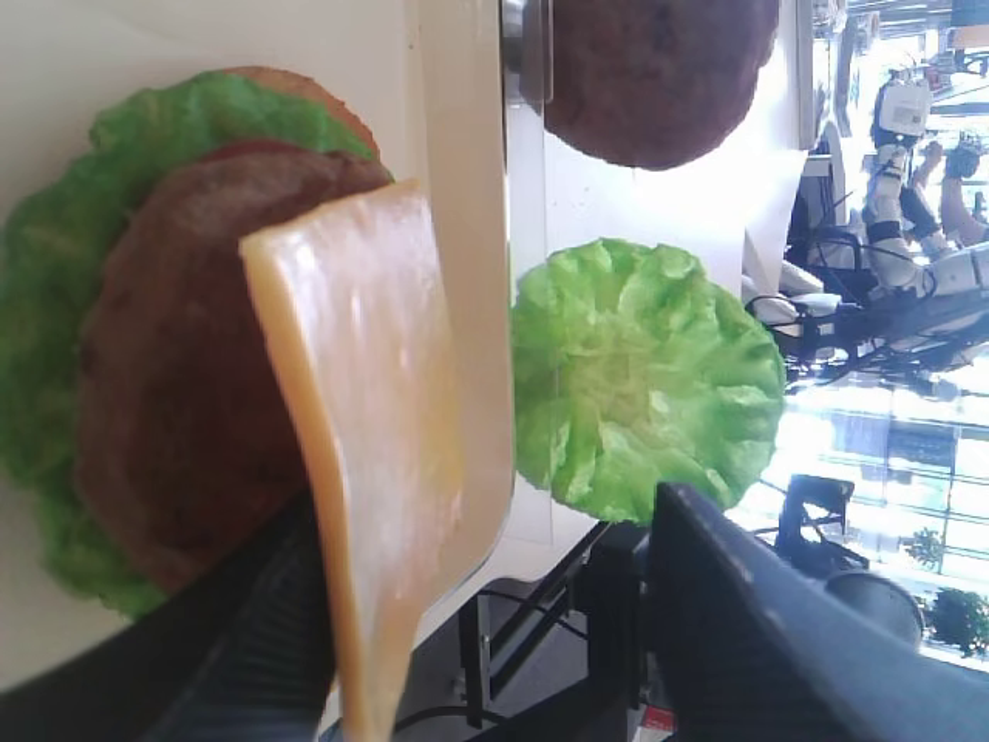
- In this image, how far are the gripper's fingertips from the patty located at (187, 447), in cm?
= 5.4
